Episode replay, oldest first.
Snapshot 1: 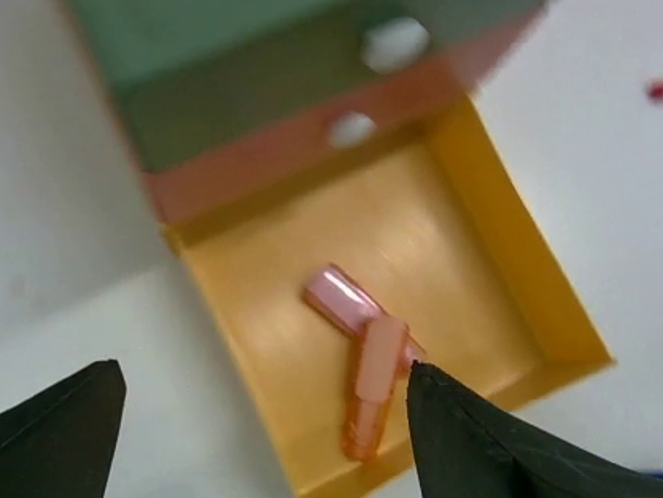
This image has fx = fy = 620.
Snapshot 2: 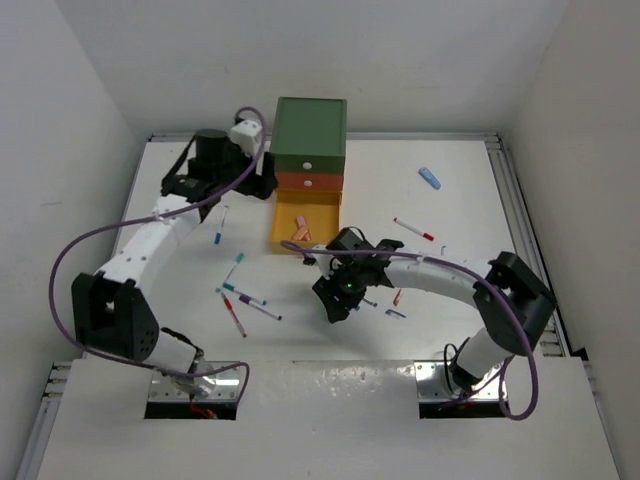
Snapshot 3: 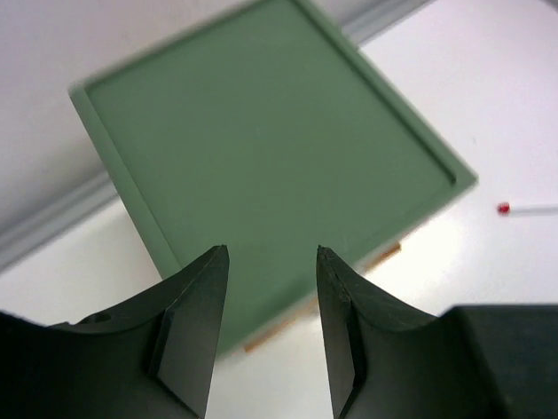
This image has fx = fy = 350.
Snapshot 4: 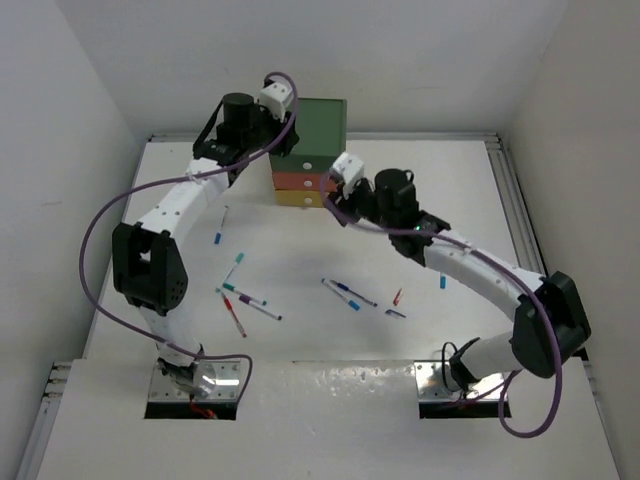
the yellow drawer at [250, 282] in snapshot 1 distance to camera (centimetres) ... 37.4
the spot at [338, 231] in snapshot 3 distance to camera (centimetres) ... 19.5
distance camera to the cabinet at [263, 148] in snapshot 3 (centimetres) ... 21.4
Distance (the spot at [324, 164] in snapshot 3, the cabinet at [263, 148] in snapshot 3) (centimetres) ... 3.8
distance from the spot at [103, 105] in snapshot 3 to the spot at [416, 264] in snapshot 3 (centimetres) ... 35.2
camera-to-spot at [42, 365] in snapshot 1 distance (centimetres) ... 34.6
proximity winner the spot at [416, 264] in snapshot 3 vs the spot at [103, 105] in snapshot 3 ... spot at [103, 105] in snapshot 3
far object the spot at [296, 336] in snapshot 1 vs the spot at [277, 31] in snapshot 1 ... spot at [296, 336] in snapshot 1
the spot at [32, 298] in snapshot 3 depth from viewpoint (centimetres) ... 40.7
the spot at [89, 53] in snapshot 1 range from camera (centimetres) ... 16.8
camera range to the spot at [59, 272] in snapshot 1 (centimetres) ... 36.0
